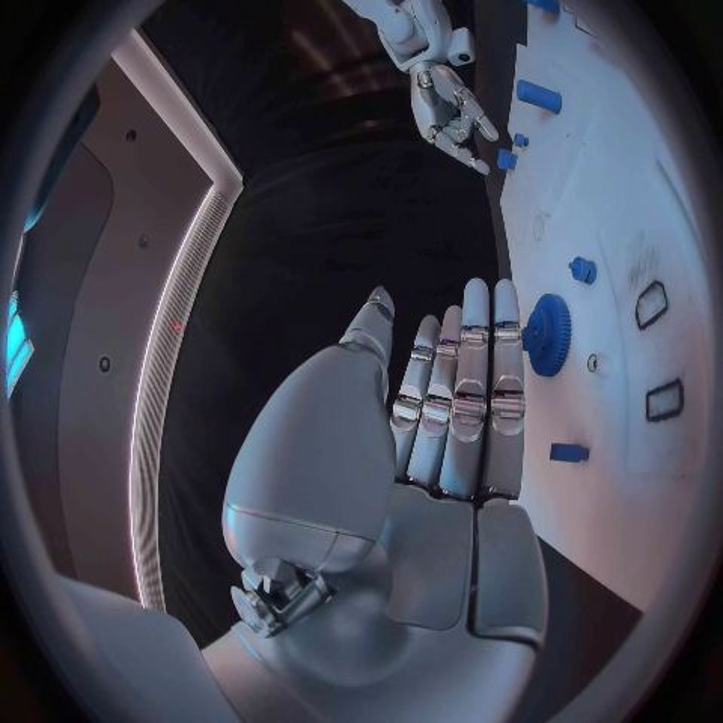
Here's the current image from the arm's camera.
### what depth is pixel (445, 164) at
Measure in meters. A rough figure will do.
0.67m

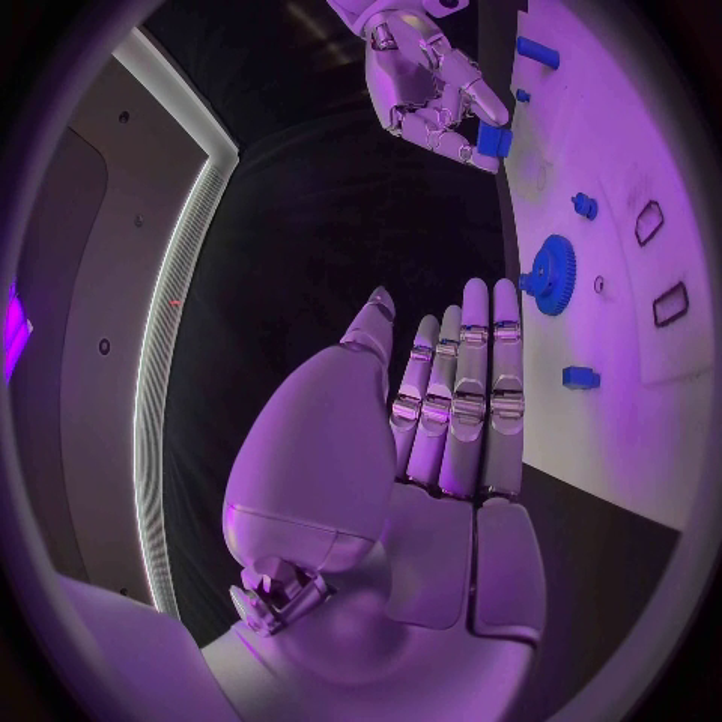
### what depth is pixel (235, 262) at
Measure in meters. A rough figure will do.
0.80m

